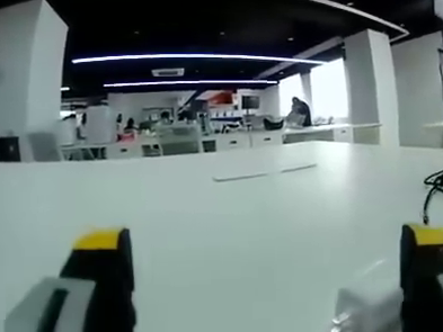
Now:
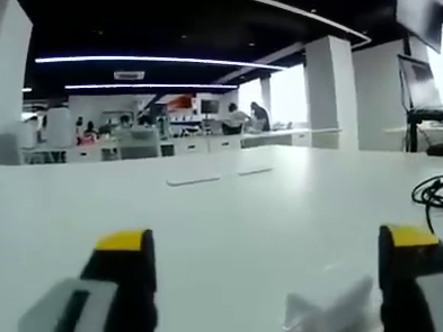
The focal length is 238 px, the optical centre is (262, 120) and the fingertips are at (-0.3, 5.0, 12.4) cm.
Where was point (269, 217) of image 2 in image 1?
[313, 214]
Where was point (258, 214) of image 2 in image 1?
[302, 210]
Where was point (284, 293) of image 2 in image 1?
[333, 288]
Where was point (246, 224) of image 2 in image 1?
[290, 220]
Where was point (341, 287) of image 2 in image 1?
[386, 283]
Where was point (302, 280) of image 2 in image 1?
[348, 276]
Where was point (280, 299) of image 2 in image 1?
[326, 295]
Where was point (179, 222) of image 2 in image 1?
[215, 218]
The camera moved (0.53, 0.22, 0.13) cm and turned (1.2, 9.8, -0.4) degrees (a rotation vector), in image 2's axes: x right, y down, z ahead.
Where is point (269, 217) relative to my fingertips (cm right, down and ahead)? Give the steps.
In image 1: (313, 214)
Lens distortion: small
Without the rotation = (313, 214) rotated by (-1.2, -9.8, 0.4) degrees = (271, 218)
Shift in x = 271 − 269 = 2 px, too small to triangulate
Depth ≈ 32.4 cm
Right of the camera ≈ 1.0 cm
Down from the camera ≈ 14.1 cm
Offset = (right, down, depth) − fingertips = (1.0, 14.1, 32.4) − (-0.3, 5.0, 12.4) = (1.3, 9.1, 20.0) cm
Between the fingers? no
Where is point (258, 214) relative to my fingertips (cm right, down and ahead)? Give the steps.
In image 1: (302, 210)
Lens distortion: small
Without the rotation = (302, 210) rotated by (-1.2, -9.8, 0.4) degrees = (260, 215)
Shift in x = 260 − 258 = 2 px, too small to triangulate
Depth ≈ 34.0 cm
Right of the camera ≈ -0.6 cm
Down from the camera ≈ 14.2 cm
Offset = (right, down, depth) − fingertips = (-0.6, 14.2, 34.0) − (-0.3, 5.0, 12.4) = (-0.3, 9.2, 21.6) cm
Between the fingers? no
